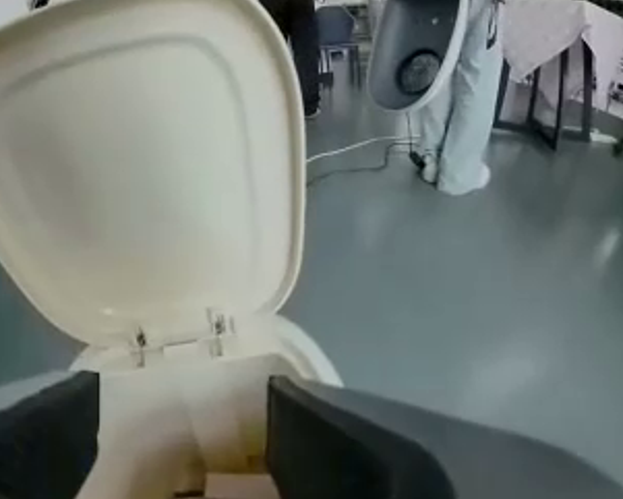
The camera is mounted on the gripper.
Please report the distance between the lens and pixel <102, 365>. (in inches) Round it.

about 8 in

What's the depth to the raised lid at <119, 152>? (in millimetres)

about 136 mm

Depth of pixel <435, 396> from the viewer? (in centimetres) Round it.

about 62 cm

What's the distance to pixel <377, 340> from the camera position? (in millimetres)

about 725 mm

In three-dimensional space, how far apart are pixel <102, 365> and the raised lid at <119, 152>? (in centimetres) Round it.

about 17 cm

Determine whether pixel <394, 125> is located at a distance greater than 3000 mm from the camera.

no

